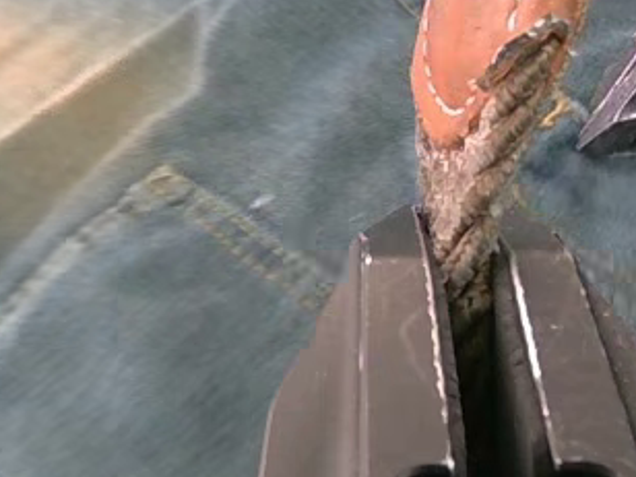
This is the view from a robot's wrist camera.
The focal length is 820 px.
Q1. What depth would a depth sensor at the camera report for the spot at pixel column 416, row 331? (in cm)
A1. roughly 6.9 centimetres

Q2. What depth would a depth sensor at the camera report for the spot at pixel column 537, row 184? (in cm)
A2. roughly 20.1 centimetres

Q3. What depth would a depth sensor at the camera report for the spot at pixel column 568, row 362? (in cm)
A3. roughly 6.6 centimetres

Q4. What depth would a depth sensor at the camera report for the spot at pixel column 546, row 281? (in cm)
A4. roughly 7.4 centimetres

